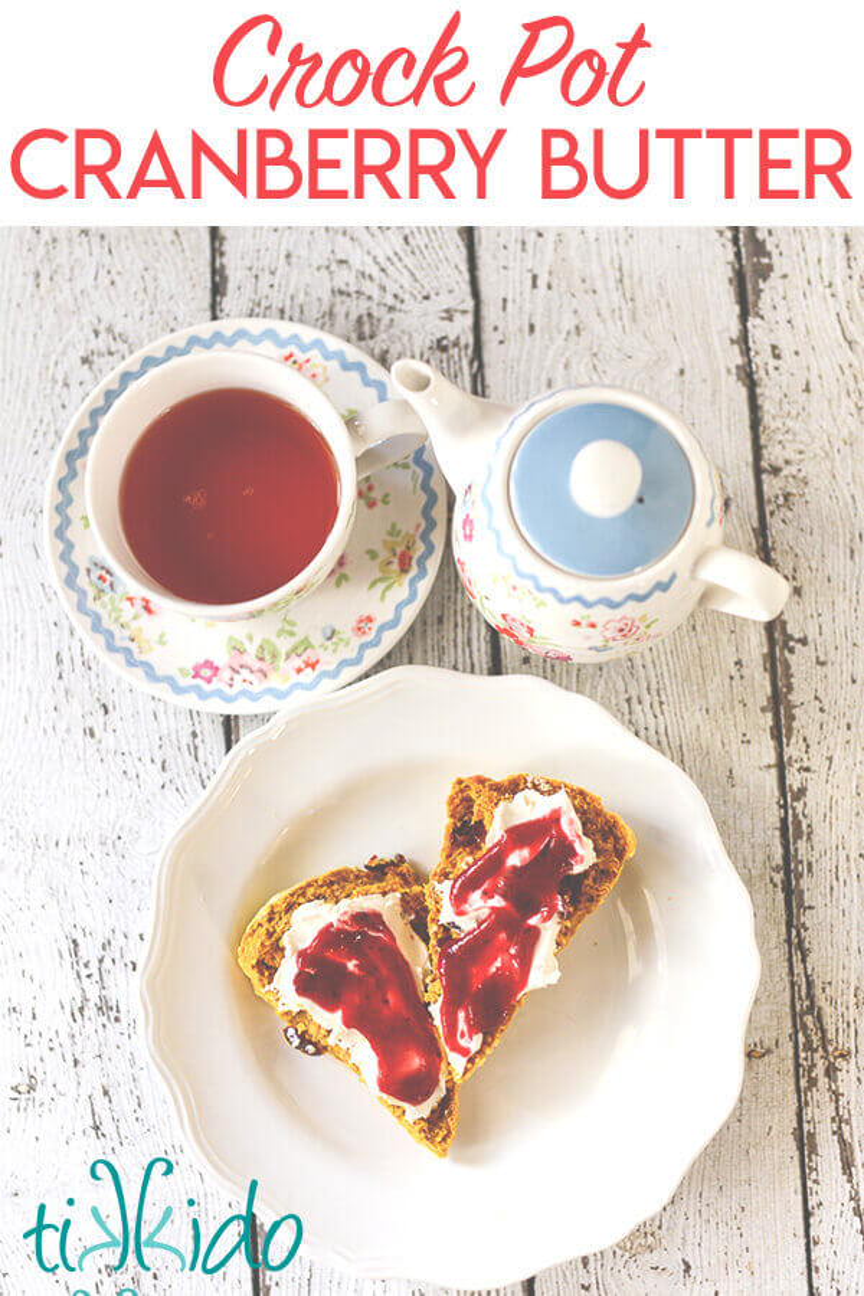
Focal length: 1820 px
Which one's further back, the floral saucer located at 267,637 or the teapot located at 585,517?
(a) the teapot (b) the floral saucer
-> b
From this photo, how wide is the white plate located at 562,1051?
(a) 0.410 m (b) 0.068 m (c) 0.225 m (d) 0.123 m
-> c
Estimate depth: the scone located at 510,899.
(a) 0.643 m (b) 0.324 m
-> a
How wide is the teacup located at 249,375 where the fingers would close on it?
(a) 0.047 m (b) 0.179 m (c) 0.024 m (d) 0.092 m
-> d
Held next to each other, which is bigger, the teapot located at 585,517 or the scone located at 510,899?
(a) the teapot (b) the scone
-> a
Estimate the floral saucer located at 267,637's real width, not how big it looks in the image.
(a) 0.144 m (b) 0.076 m
-> a
